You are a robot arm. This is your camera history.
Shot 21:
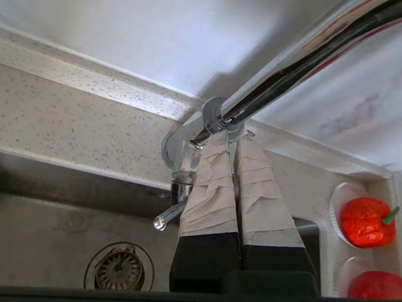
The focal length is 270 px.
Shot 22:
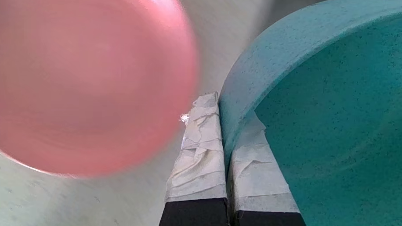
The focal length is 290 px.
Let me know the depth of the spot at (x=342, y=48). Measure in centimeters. 13.6 cm
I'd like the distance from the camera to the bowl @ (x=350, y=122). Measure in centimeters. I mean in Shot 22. 15.5 cm
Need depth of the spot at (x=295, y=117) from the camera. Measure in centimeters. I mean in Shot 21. 33.3 cm
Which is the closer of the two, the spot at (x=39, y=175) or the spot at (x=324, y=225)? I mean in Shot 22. the spot at (x=324, y=225)
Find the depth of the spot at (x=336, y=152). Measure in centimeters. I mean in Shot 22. 16.1 cm
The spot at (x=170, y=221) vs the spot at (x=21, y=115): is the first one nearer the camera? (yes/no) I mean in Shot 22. yes
